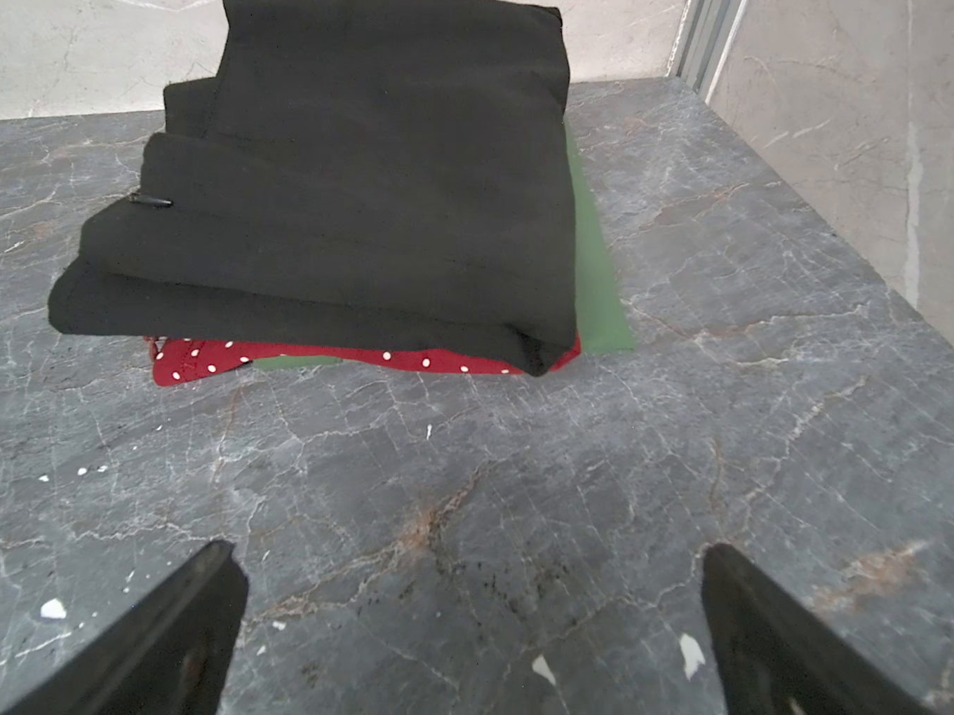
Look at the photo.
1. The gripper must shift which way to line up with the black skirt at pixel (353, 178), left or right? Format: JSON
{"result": "left"}
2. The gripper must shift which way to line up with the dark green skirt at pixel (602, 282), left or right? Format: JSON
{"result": "right"}
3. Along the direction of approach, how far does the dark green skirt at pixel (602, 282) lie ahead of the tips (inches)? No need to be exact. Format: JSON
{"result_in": 7}
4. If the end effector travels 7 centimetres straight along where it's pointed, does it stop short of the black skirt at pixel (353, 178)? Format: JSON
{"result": true}
